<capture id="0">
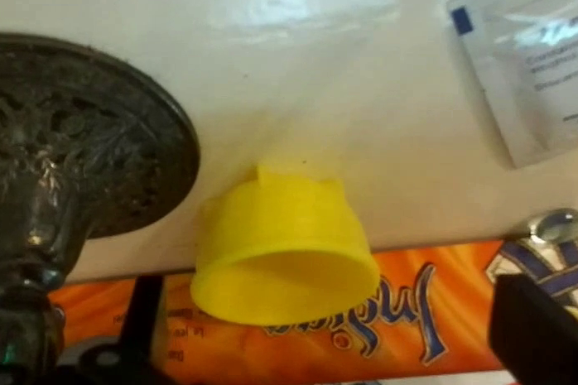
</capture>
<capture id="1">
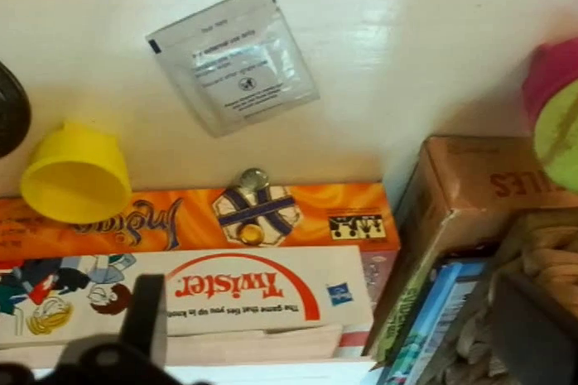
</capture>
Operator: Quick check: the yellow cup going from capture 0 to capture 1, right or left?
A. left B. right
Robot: A
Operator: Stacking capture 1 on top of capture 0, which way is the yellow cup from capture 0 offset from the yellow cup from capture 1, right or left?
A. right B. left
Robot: A
